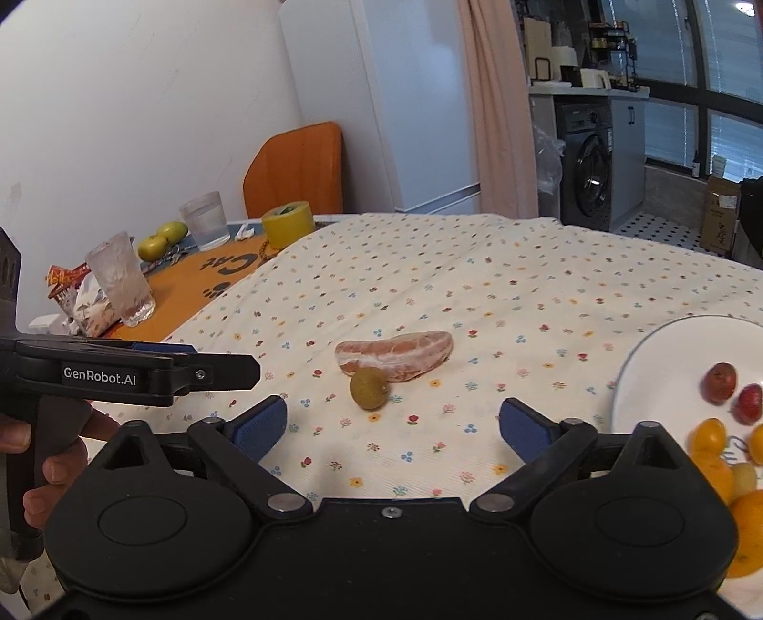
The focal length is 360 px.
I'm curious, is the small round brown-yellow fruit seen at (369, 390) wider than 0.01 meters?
yes
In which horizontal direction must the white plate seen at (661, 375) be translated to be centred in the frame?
left
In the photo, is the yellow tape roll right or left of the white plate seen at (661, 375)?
left
